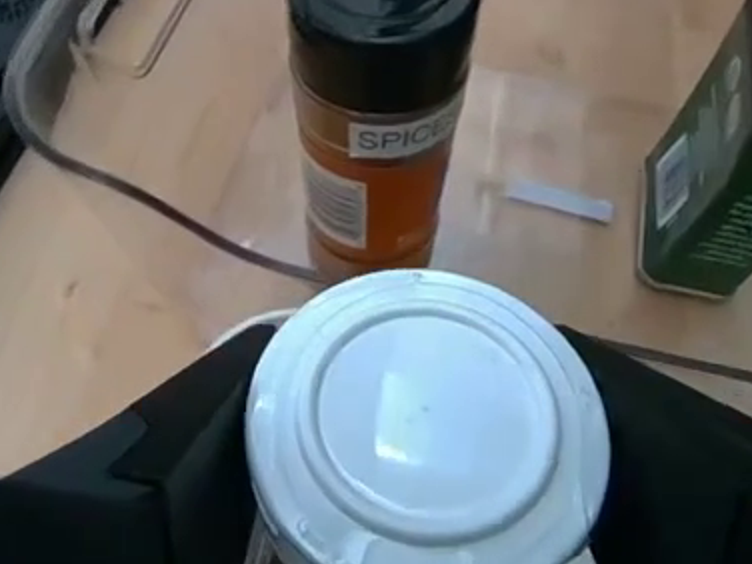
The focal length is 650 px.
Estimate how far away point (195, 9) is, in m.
0.30
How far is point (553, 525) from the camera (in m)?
0.07
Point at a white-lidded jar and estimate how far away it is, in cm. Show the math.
Location: (427, 415)
Edges: (247, 437), (609, 437)
Span in the image = 609 - 247 = 362 px
True span: about 4.6 cm
Depth = focal length * true span / span in the image = 650 * 4.6 / 362 = 8.3 cm
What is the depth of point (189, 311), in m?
0.22
